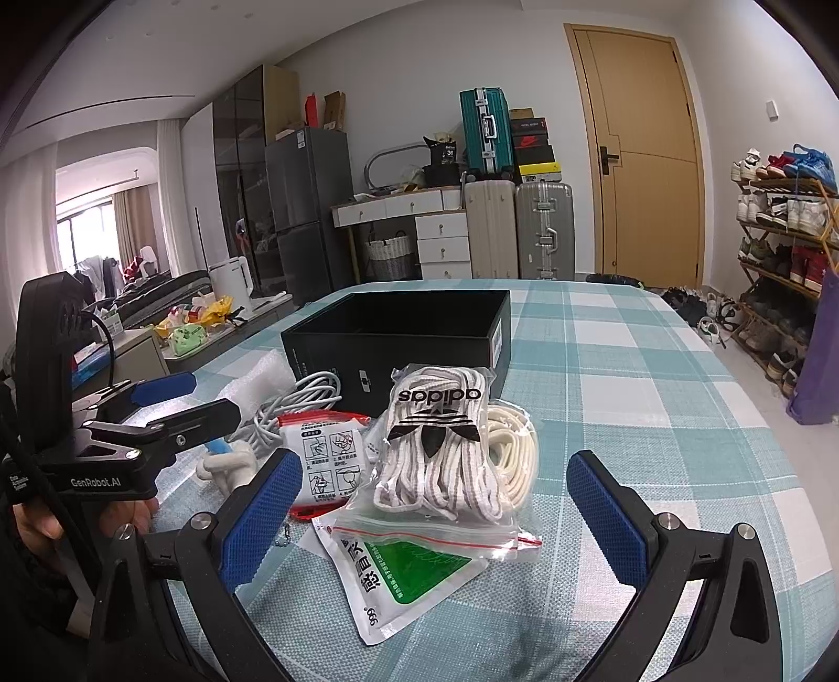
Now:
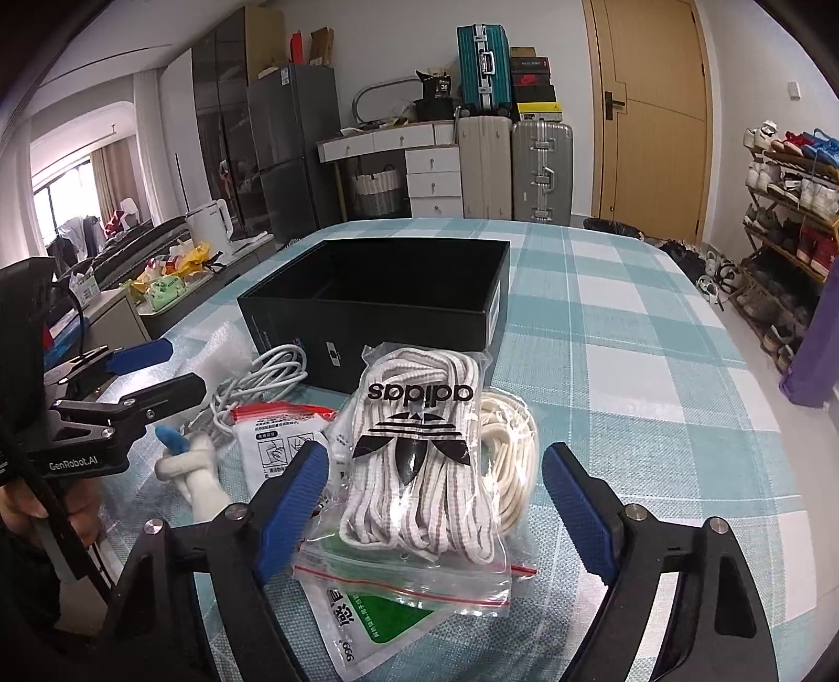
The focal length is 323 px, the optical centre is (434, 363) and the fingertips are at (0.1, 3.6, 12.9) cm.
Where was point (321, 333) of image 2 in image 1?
[354, 362]
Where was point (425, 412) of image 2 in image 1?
[443, 408]
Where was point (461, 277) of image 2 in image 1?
[469, 315]
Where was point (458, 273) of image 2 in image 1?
[466, 312]
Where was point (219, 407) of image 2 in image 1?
[262, 420]
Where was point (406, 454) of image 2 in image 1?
[429, 437]
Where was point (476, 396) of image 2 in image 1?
[483, 397]
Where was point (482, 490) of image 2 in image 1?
[490, 465]
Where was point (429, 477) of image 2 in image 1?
[448, 454]
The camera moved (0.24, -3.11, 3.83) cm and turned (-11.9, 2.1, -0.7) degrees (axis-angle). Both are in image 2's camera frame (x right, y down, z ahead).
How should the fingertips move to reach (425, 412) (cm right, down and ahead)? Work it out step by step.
Same point in image 1: (443, 408)
Lens distortion: small
Corrected for the turn = (443, 408) rotated by (11.9, -2.1, 0.7) degrees = (431, 341)
Shift in y = 341 − 412 = -71 px
Pixels from centre = 341 − 363 = -22 px
Depth = (focal length × move down − pixels from centre × move ahead) ÷ shift = (323 × (-3.11) − (-22) × 3.83) ÷ (-71) = (-1004.53 − (-84.26)) ÷ (-71) = -920.27 ÷ (-71) = 13.0 cm
Right of the camera = (x − centre x) × depth ÷ focal length = (425 − 434) × 13.0 ÷ 323 = -0.4 cm
Down from the camera = (y − centre y) × depth ÷ focal length = (412 − 363) × 13.0 ÷ 323 = 2.0 cm
From the fingertips = (right, down, depth) − fingertips = (-0.4, 2.0, 13.0) − (0.1, 3.6, 12.9) = (-0.5, -1.6, 0.1) cm
If I closed now, would that point be between the fingertips? maybe
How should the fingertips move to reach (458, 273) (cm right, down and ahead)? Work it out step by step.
Same point in image 1: (466, 312)
Lens distortion: too large to triangulate
Depth ≈ 25.7 cm
Right of the camera ≈ 2.0 cm
Down from the camera ≈ -7.4 cm
From the fingertips = (right, down, depth) − fingertips = (2.0, -7.4, 25.7) − (0.1, 3.6, 12.9) = (1.9, -11.0, 12.8) cm
If I closed now, would that point be between the fingertips? no
